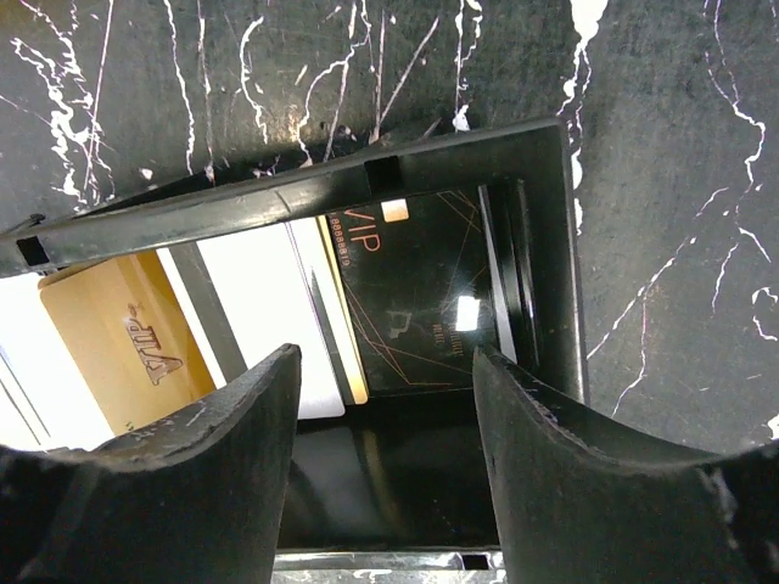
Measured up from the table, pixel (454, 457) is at 4.0 cm.
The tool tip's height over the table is 4.6 cm.
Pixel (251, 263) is 1.9 cm above the table.
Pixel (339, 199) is 7.5 cm above the table.
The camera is 17.2 cm above the table.
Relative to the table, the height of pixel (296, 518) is 6.6 cm.
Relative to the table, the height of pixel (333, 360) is 1.6 cm.
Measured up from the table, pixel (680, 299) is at 0.0 cm.
